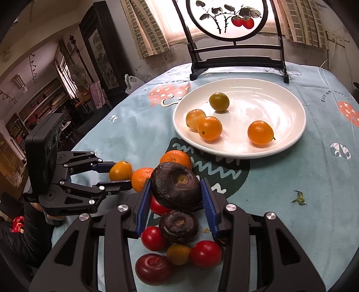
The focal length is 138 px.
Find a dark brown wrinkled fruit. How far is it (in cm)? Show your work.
Pixel: (175, 186)
Opposite edges: (173, 210), (178, 163)
Size in the image = √((178 - 173)² + (210 - 163)²) = 47 px
Actual size ≈ 4.0 cm
Depth = focal length × actual size / size in the image = 138 × 4.0 / 47 = 11.7 cm
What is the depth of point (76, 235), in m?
0.049
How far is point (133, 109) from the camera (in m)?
0.429
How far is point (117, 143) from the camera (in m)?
0.319
